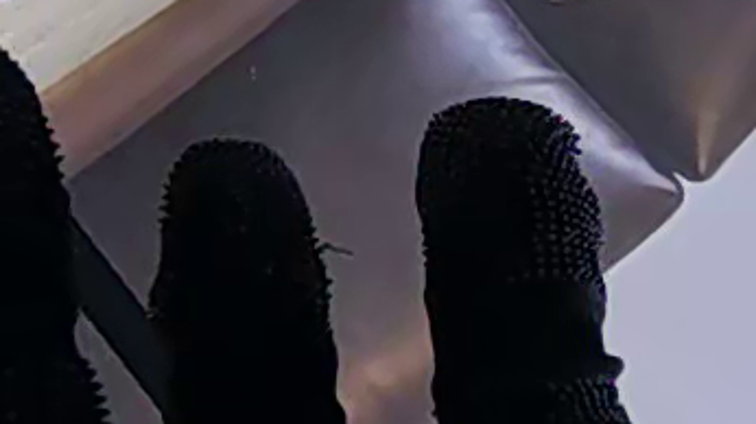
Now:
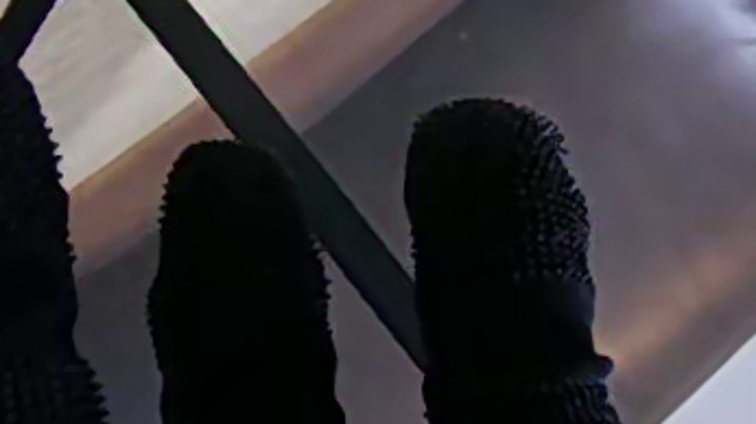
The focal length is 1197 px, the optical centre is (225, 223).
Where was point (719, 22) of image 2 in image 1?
[493, 64]
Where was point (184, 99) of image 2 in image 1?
out of view
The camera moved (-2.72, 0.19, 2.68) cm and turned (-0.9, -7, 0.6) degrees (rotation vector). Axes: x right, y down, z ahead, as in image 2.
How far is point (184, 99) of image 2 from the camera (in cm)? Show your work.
In image 1: out of view, so can't triangulate
Depth ≈ 43.8 cm
